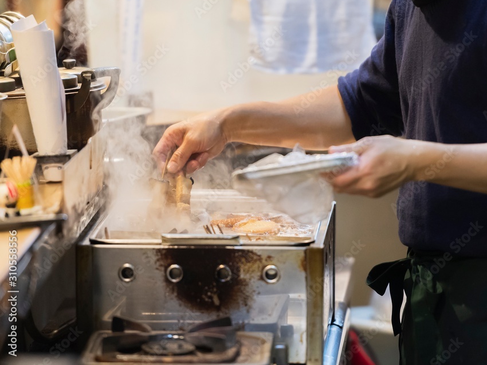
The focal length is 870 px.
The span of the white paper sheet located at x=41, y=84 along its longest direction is 0.30 m.
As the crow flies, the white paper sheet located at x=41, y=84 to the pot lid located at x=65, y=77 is 0.15 m.
